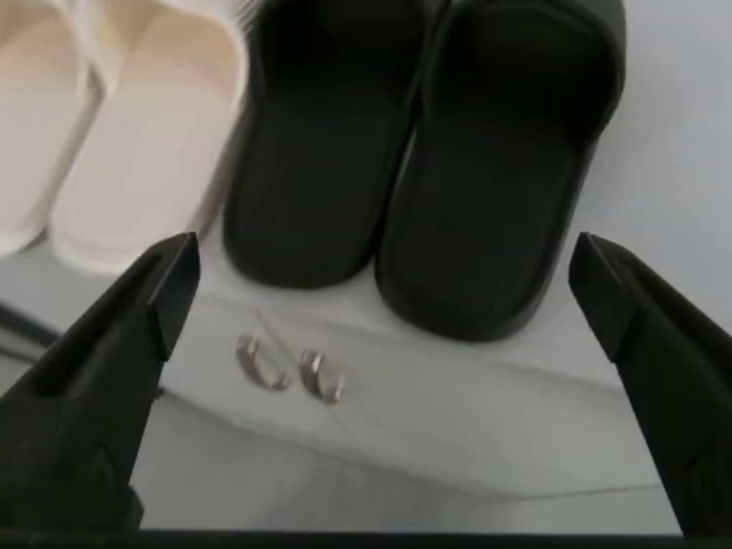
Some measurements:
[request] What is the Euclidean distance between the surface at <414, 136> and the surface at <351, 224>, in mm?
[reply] 62 millimetres
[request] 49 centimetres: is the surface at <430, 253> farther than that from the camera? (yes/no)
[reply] No
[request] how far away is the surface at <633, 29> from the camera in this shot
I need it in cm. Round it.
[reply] 31 centimetres
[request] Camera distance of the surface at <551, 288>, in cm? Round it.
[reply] 26 centimetres
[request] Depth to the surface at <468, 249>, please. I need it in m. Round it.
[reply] 0.25 metres
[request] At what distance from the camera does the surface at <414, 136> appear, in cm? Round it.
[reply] 27 centimetres
